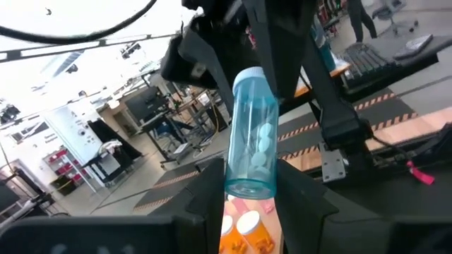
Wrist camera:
Which is farther out, the white cap at (248,221) or the bottle at (250,183)?
a: the white cap
b: the bottle
Answer: a
Can you estimate how long the bottle at (250,183) is?
a: 2.5 inches
b: 1.6 inches
c: 6.4 inches
d: 4.0 inches
Answer: a
What's the bottle at (250,183)'s width?
a: 0.8 inches
b: 0.2 inches
c: 0.4 inches
Answer: a
